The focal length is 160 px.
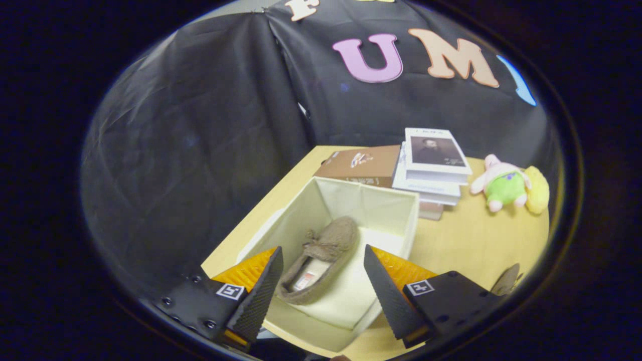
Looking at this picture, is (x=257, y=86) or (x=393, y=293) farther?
(x=257, y=86)

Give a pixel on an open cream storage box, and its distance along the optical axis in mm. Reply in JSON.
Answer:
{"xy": [395, 220], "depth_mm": 263}

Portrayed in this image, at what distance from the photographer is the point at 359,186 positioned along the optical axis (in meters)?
0.25

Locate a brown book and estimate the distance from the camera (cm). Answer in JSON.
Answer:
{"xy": [363, 164], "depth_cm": 48.1}

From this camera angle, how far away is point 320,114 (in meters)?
0.86

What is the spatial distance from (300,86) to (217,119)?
1.697ft

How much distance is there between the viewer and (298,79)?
720mm

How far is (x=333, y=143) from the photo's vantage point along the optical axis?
39.56 inches

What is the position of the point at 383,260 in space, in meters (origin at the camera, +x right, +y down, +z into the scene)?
(0.045, 0.065, 0.109)

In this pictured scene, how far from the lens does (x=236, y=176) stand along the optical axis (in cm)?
62.7

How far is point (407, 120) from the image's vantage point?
2.137 feet

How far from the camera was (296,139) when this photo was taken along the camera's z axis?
854mm

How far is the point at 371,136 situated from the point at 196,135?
83.5 cm

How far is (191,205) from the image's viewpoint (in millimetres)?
466

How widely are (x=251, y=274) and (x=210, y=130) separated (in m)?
0.66

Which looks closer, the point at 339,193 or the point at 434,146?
the point at 339,193

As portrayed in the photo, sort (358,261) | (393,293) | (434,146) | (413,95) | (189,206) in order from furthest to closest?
(413,95)
(189,206)
(434,146)
(358,261)
(393,293)

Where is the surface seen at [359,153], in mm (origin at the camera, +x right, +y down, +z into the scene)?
(122, -135, 555)

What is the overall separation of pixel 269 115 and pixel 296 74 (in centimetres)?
33.4

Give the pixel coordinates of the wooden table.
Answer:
[466,246]
